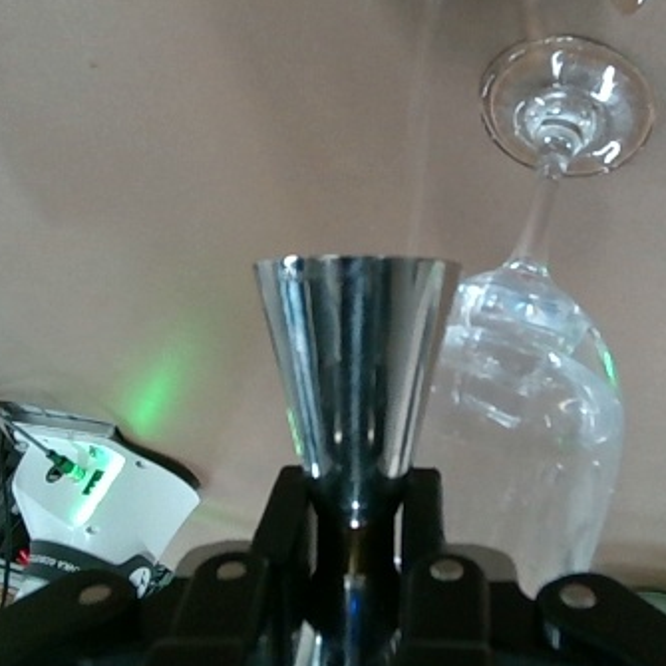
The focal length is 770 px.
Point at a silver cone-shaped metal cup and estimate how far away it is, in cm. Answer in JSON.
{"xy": [352, 321], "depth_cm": 13.5}
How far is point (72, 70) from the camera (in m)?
0.377
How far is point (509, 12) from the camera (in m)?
0.282
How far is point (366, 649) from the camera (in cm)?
13.7
